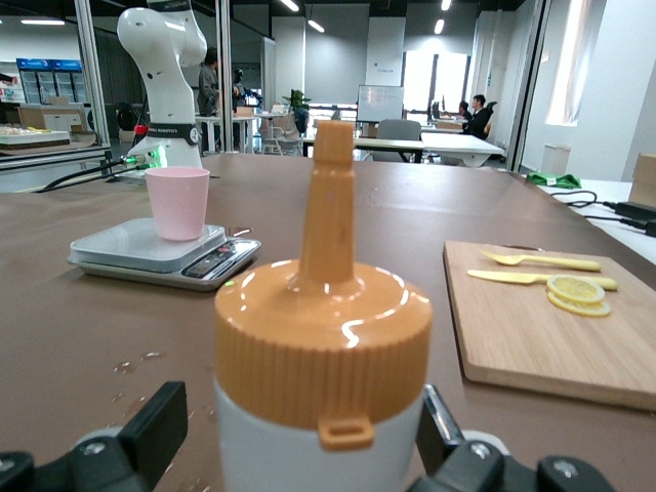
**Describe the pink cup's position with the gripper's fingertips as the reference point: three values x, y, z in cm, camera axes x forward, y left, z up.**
(30.7, 17.1, 11.5)

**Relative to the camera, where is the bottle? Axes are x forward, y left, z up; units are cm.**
(7.9, 0.1, -2.0)

